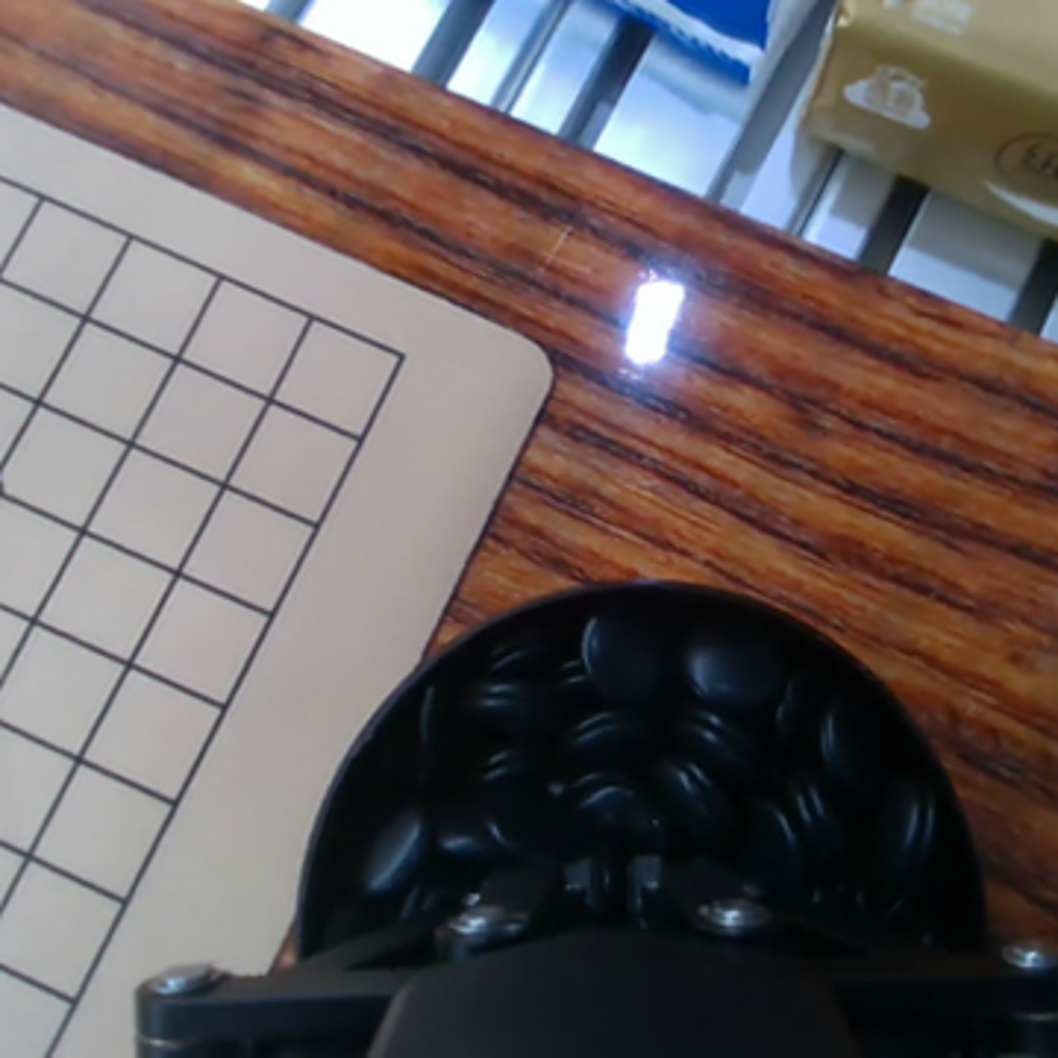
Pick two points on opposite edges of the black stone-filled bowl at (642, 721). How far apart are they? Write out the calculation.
True size ≈ 11.4 cm
Edges: (340, 771), (940, 765)
Size in the image = sqrt((940 - 340)^2 + (771 - 765)^2) = 600 px
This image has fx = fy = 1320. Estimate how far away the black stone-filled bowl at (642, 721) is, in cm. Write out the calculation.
Distance = focal length * true size / size in the image = 1320 * 11.4 / 600 = 25.1 cm
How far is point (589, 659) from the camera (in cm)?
25.9
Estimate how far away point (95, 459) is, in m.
0.307
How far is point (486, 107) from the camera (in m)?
0.329
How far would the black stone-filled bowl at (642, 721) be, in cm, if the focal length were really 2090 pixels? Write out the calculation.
Distance = focal length * true size / size in the image = 2090 * 11.4 / 600 = 39.7 cm
